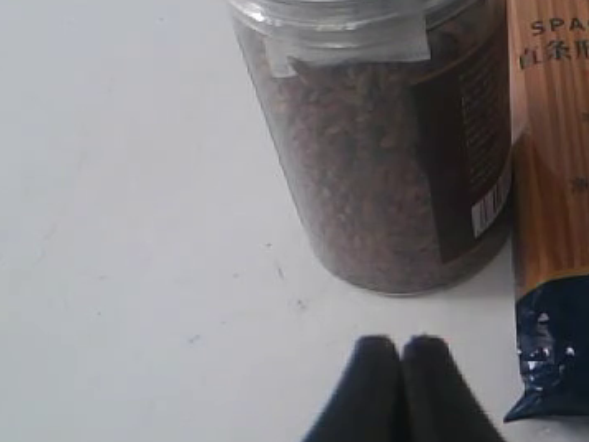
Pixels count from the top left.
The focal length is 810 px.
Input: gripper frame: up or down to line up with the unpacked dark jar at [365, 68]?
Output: Up
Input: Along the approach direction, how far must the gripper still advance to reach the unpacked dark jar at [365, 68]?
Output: Around 0.087 metres
